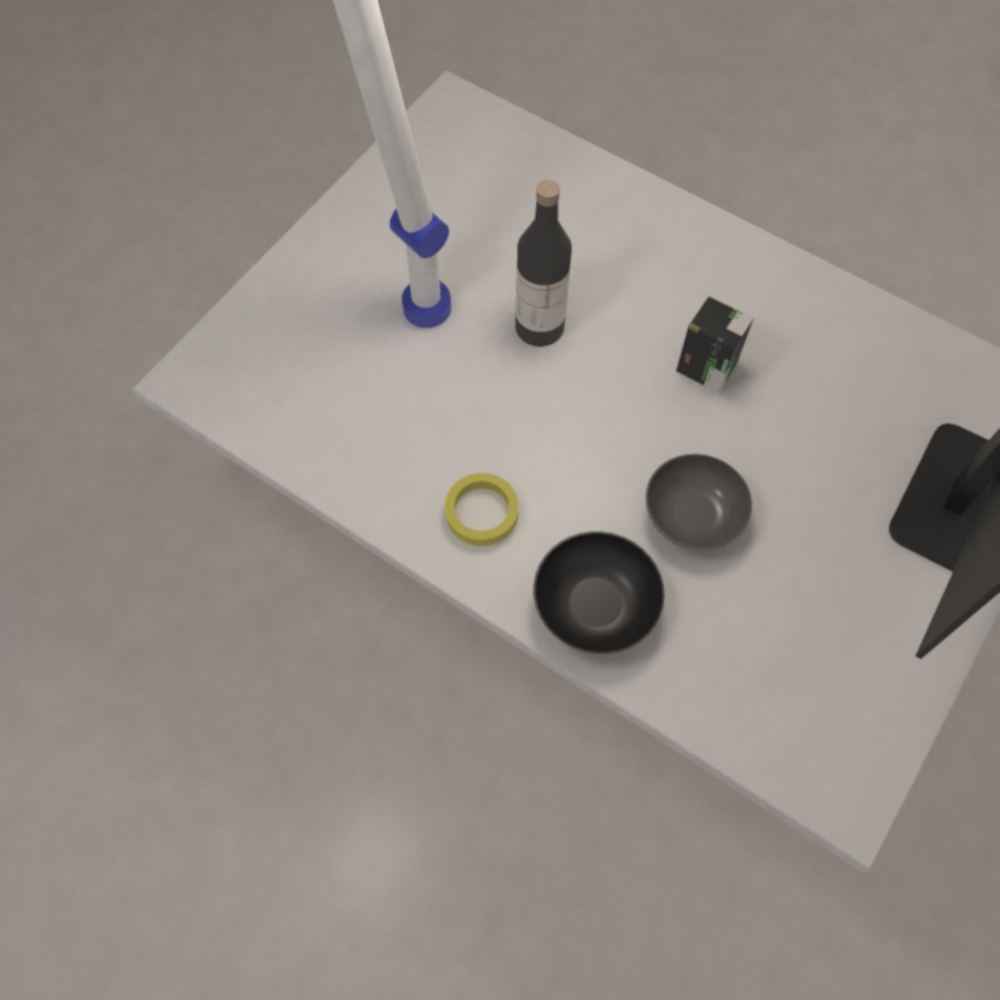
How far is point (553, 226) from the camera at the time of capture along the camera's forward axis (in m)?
1.404

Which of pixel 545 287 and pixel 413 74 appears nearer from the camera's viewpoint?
pixel 545 287

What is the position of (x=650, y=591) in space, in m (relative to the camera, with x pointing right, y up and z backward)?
(0.200, -0.122, -1.412)

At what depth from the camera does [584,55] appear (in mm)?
2787

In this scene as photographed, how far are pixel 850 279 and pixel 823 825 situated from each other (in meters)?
0.845

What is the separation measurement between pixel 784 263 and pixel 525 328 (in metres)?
0.441

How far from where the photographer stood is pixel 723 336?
58.23 inches

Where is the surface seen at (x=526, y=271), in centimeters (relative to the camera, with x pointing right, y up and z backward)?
(3.7, 31.5, -146.3)

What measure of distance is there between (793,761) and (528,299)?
0.721 m

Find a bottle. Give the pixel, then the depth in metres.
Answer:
(543, 272), 1.451 metres

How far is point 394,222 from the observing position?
1460 millimetres

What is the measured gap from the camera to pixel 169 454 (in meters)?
2.260

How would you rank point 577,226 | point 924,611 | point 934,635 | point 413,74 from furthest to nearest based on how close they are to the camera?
point 413,74
point 577,226
point 924,611
point 934,635

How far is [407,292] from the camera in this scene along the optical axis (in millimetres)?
1612

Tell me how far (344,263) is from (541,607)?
66.2 cm

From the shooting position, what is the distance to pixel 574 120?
2.685 meters

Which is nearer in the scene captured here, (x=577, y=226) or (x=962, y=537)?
(x=962, y=537)

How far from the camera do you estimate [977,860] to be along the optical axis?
190.1 cm
